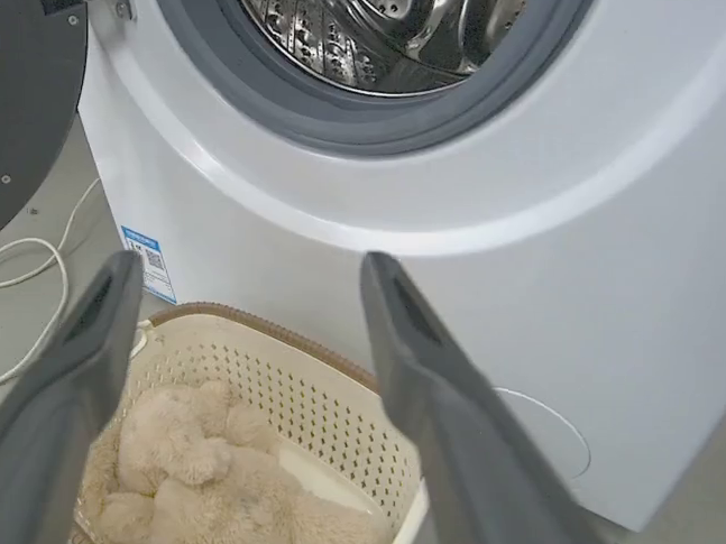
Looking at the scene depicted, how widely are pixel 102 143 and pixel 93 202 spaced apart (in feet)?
1.477

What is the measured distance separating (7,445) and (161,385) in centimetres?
52.2

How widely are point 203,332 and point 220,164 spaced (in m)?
0.172

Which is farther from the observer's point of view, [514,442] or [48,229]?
[48,229]

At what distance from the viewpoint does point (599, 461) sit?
492mm

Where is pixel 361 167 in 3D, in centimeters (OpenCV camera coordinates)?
(-0.1, -8.3, 44.3)

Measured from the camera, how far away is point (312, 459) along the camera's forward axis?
57.1 cm

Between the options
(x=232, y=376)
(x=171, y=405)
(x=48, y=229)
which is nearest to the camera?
(x=171, y=405)

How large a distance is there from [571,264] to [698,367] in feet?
0.322

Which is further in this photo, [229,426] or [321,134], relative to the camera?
[229,426]

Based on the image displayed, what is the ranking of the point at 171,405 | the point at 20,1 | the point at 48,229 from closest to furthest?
1. the point at 20,1
2. the point at 171,405
3. the point at 48,229

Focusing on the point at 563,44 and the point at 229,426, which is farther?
the point at 229,426

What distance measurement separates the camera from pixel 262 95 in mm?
452

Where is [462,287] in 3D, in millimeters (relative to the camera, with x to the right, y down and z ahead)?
(72, 11, 442)

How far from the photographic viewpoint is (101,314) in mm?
89

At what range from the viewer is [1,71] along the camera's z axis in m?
0.392

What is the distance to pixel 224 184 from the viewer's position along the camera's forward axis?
1.687 feet

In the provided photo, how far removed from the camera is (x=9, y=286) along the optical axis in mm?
784

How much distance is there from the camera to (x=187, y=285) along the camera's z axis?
2.130ft

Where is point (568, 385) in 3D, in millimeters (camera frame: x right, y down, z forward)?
(148, 82, 456)

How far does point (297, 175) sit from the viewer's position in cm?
48.2

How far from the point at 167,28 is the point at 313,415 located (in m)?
0.386

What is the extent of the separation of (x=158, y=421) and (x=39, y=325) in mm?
377
